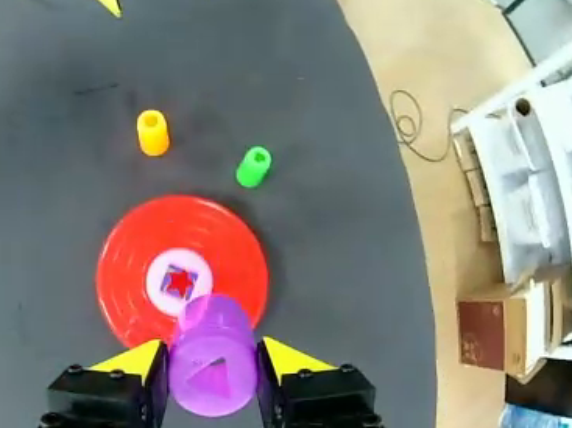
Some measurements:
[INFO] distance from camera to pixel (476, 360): 1.198 m.
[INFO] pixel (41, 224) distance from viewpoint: 0.280 m.
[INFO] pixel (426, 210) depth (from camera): 1.364 m.
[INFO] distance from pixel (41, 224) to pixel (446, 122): 1.754 m.
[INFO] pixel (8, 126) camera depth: 0.283 m.
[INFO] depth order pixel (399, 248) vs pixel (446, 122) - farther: Pixel (446, 122).
